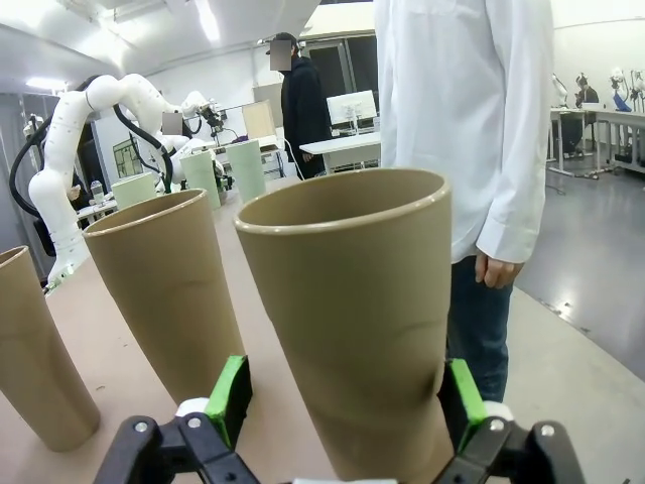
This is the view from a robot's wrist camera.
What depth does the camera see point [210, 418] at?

Point [210, 418] lies at roughly 0.09m from the camera.

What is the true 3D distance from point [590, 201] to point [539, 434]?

The estimated distance from point [539, 434] to point [590, 201] is 3.87m.

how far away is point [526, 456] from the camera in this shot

In this image, the depth of point [526, 456] is roughly 0.08m.

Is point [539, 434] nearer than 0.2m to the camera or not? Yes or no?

Yes

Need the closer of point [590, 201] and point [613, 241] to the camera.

Comparing point [590, 201] and point [613, 241], the smaller distance from the camera belongs to point [613, 241].

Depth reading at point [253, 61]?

The z-distance from the camera to point [253, 61] is 5.54m.

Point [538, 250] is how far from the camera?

The camera is separated from point [538, 250] by 2.22m.

